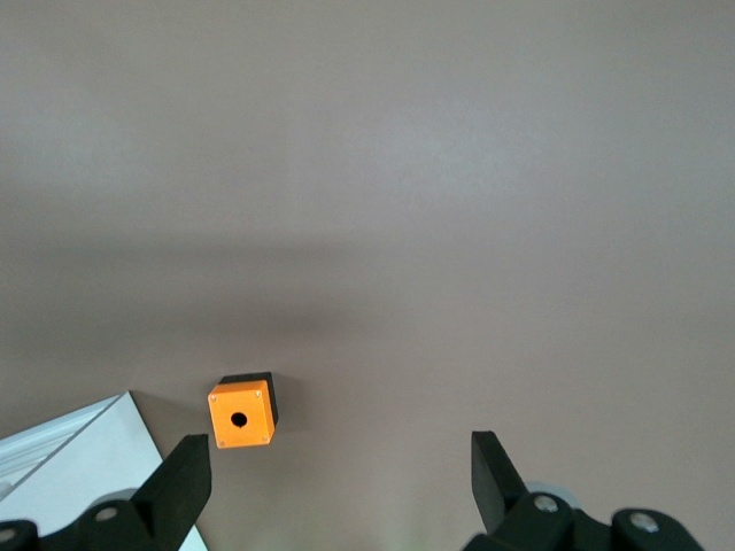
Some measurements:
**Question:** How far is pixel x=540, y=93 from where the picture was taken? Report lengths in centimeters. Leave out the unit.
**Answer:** 56.6

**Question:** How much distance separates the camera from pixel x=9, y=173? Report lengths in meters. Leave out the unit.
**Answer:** 0.587

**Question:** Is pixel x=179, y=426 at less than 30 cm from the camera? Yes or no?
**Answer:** no

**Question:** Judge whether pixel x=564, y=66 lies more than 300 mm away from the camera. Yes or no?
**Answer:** yes

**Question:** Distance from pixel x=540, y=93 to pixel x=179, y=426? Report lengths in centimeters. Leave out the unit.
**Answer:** 68.6

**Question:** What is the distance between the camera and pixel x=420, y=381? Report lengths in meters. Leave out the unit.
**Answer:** 0.645

